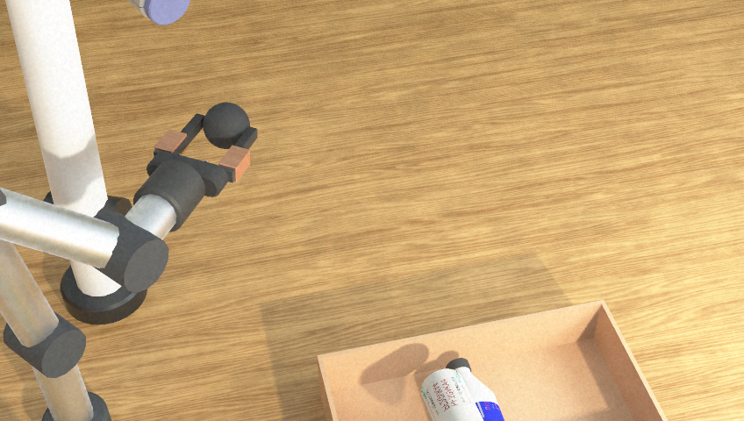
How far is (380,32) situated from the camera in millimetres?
1850

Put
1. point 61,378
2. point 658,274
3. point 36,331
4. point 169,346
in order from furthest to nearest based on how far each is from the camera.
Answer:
point 658,274, point 169,346, point 61,378, point 36,331

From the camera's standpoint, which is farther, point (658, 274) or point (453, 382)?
point (658, 274)

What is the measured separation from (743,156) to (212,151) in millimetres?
858

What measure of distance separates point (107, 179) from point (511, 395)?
2.379ft

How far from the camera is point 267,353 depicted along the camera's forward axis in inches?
52.06

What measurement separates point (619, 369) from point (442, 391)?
260 mm

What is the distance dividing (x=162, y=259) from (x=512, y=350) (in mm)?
512

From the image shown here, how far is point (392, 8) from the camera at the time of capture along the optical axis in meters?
1.906

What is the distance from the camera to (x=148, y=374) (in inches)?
51.17

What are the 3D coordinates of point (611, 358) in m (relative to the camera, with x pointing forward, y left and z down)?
(1.281, -0.310, 0.191)

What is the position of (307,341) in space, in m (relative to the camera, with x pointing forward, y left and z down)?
(1.337, 0.087, 0.177)

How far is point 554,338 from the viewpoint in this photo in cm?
131.5

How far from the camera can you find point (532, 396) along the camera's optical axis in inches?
49.97

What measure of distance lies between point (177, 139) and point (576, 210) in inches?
25.60

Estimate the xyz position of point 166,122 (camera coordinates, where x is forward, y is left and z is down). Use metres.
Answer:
(1.666, 0.346, -0.148)

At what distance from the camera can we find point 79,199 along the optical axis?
4.038 feet

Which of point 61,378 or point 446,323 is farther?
point 446,323

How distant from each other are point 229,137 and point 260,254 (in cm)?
30.7

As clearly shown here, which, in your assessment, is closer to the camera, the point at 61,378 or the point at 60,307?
the point at 61,378

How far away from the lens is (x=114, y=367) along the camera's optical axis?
1.308 m

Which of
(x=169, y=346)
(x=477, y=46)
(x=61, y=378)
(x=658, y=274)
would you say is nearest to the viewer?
(x=61, y=378)

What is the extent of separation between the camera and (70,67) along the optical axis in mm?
1128
